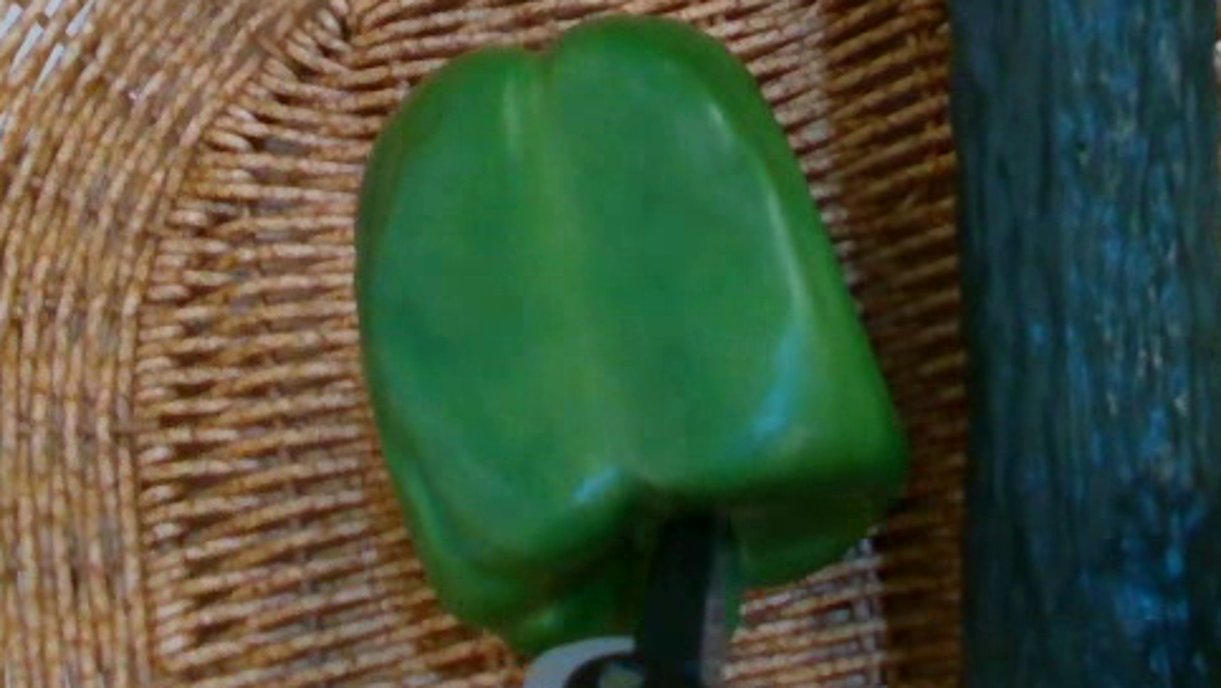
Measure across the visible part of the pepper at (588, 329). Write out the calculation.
Real size ≈ 6.5 cm
Endpoints: (369, 396), (833, 255)
Size in pixels = √((833 - 369)² + (396 - 255)²) = 485 px
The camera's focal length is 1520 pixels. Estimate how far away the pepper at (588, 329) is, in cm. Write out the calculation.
Distance = focal length · real size / size in pixels = 1520 · 6.5 / 485 = 20.4 cm
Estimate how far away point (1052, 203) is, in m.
0.199
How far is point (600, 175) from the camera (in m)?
0.205
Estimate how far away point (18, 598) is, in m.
0.241
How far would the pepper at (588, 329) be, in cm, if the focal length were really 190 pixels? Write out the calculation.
Distance = focal length · real size / size in pixels = 190 · 6.5 / 485 = 2.5 cm
